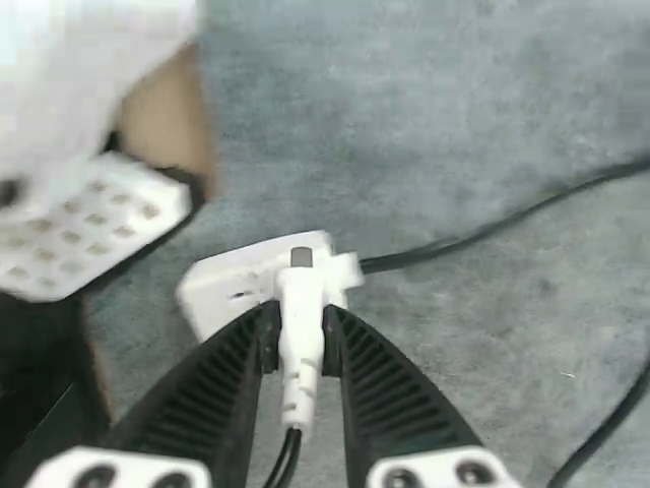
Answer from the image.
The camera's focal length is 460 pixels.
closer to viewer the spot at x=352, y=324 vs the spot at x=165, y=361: spot at x=352, y=324
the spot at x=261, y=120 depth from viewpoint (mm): 144
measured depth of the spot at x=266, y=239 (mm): 158
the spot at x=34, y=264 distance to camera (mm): 146
